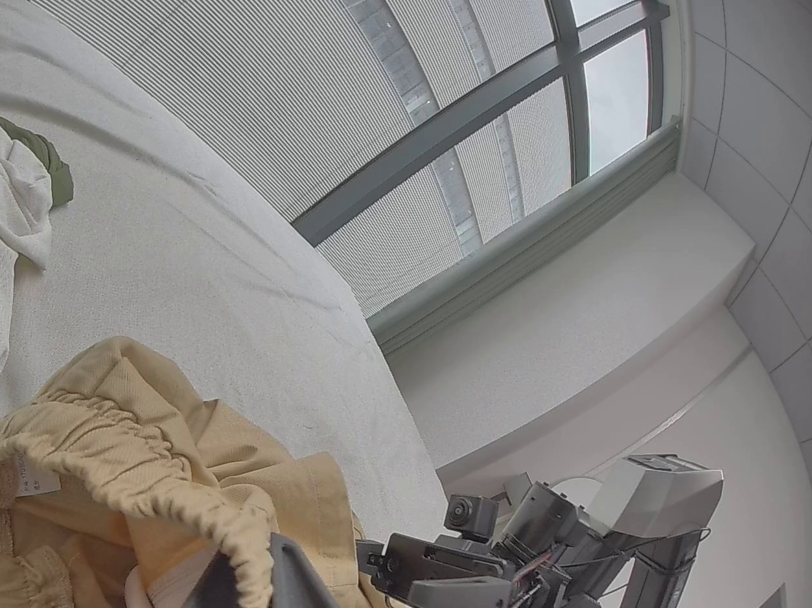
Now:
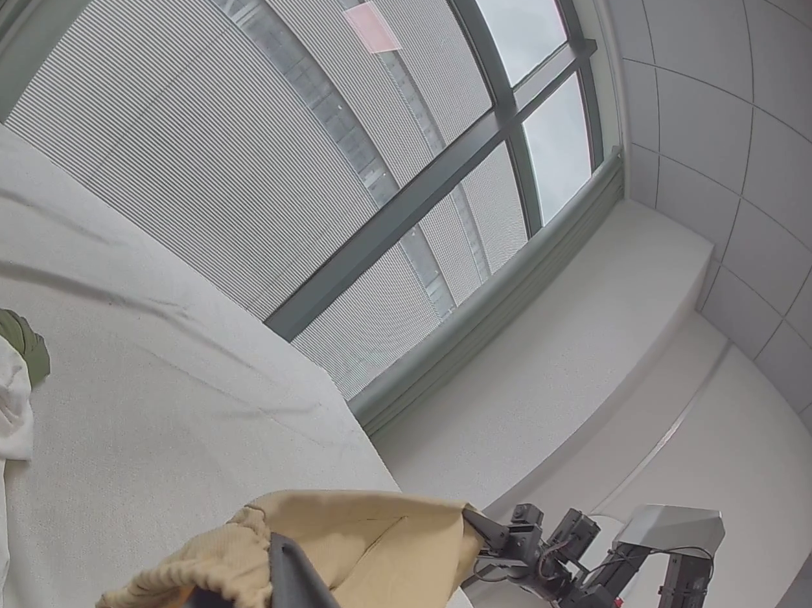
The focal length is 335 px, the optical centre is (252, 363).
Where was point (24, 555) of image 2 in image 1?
[26, 357]
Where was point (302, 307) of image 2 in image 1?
[324, 217]
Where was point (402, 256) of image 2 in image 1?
[433, 181]
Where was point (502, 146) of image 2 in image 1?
[558, 82]
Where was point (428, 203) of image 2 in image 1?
[470, 127]
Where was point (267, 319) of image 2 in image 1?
[290, 221]
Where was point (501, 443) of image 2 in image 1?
[508, 387]
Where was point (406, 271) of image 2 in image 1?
[435, 197]
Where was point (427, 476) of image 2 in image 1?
[431, 409]
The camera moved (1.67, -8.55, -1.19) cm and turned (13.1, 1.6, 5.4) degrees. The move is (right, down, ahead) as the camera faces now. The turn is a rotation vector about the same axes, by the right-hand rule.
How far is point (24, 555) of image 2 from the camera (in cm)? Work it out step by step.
Match in image 1: (26, 357)
Lens distortion: too large to triangulate
Depth by eye ≈ 18.9 cm
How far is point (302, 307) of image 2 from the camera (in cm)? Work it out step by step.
Match in image 1: (324, 217)
Lens distortion: too large to triangulate
Depth by eye ≈ 149.2 cm
